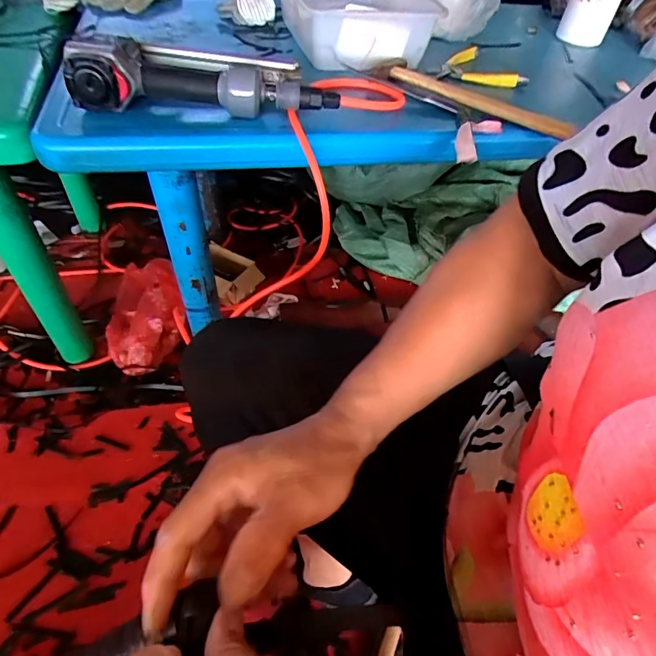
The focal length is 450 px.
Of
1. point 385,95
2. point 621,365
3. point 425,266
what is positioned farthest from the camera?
point 425,266

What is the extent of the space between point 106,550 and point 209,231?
2.428 ft

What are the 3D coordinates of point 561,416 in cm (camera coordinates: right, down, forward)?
(10.1, 3.8, 19.2)

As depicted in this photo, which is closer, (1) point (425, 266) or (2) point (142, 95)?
(2) point (142, 95)

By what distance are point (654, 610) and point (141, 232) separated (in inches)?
48.72

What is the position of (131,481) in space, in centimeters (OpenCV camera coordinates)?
(-31.7, 24.8, 72.1)

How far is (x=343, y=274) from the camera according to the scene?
110.7cm

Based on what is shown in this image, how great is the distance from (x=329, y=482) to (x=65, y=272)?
1.08 meters

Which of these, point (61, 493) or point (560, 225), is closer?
point (560, 225)

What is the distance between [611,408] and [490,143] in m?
0.49

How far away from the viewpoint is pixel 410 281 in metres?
1.09

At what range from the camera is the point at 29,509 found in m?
0.69

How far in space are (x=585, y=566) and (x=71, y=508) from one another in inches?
29.22

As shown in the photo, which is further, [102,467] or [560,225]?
[102,467]

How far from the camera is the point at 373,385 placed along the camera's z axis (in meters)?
0.26

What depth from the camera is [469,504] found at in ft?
0.87

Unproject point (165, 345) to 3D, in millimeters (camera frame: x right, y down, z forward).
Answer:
(-326, 36, 898)

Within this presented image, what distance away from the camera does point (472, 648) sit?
0.22 metres

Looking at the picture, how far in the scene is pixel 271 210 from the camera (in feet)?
4.17

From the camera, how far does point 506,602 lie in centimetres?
22.2

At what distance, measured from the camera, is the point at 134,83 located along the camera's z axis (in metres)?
0.48

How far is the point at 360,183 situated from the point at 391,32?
1.512ft

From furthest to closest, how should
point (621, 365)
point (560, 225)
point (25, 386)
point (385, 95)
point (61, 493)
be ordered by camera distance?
point (25, 386), point (61, 493), point (385, 95), point (560, 225), point (621, 365)
